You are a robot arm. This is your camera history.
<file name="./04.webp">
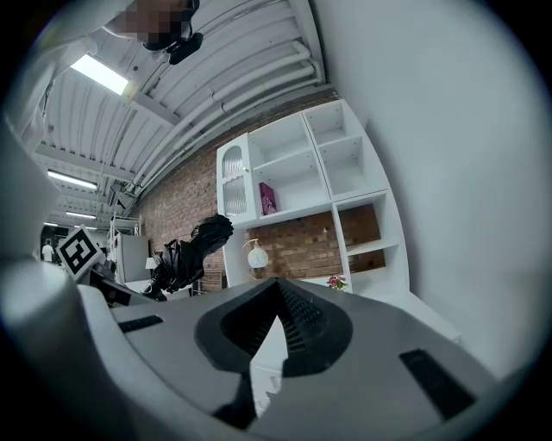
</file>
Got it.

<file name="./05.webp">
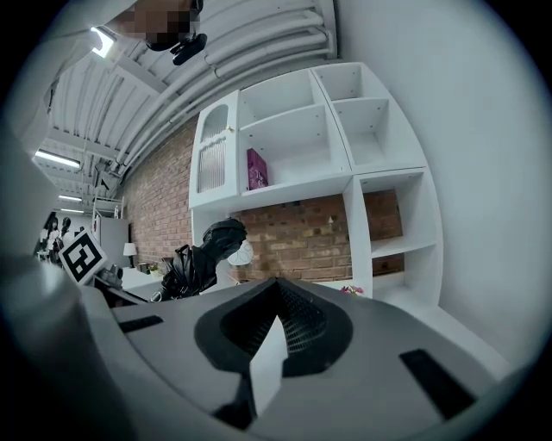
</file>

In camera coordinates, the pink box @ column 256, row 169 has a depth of 59 cm.
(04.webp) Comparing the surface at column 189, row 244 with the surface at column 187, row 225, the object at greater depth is the surface at column 187, row 225.
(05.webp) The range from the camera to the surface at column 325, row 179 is 40 cm.
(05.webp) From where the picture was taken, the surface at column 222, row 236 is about 27 cm away.
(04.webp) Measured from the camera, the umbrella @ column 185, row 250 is 23 cm away.
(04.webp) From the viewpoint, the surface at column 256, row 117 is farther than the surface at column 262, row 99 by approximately 20 cm.
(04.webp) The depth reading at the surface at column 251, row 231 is 112 cm.
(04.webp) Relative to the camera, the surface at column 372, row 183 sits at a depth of 64 cm.
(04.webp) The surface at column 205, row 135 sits 138 cm from the camera.
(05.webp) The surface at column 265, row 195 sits 51 cm from the camera.
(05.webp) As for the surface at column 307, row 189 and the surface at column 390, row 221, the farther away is the surface at column 390, row 221.
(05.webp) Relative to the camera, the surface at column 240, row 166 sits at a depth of 52 cm.
